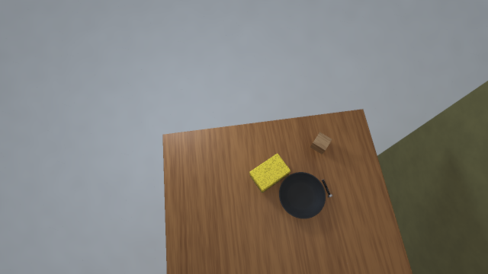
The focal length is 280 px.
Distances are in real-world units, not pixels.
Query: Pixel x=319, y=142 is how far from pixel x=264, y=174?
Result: around 7 in
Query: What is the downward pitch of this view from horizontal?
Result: around 70°
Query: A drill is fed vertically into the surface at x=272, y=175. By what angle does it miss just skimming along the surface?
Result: around 90°
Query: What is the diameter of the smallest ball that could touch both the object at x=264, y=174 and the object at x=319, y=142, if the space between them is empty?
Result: around 4 in
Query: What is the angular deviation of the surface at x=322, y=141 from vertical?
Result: around 90°
